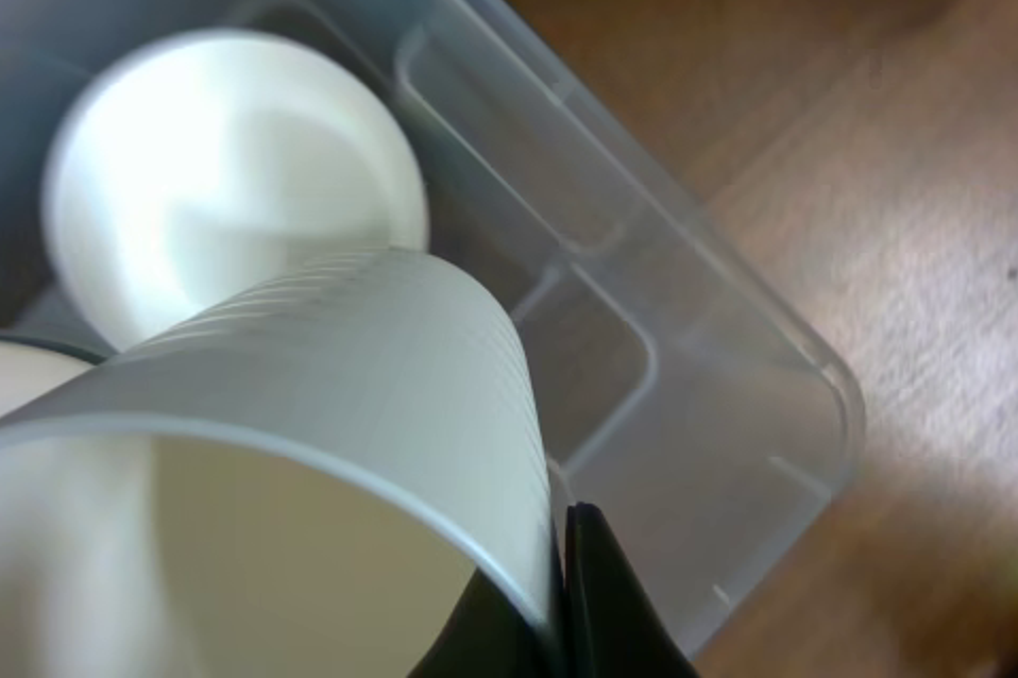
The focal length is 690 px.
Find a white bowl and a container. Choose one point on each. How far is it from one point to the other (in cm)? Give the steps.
White bowl: at (234, 166), depth ≈ 25.1 cm
Container: at (698, 398), depth ≈ 33.8 cm
Difference in the image plane ≈ 21.0 cm
Depth difference = 33.8 − 25.1 = 8.7 cm
Distance = √(difference in the image plane² + depth difference²) = √(21.0² + 8.7²) = 22.7 cm
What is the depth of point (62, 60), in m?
0.277
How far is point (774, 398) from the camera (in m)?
0.346
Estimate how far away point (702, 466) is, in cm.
34.1
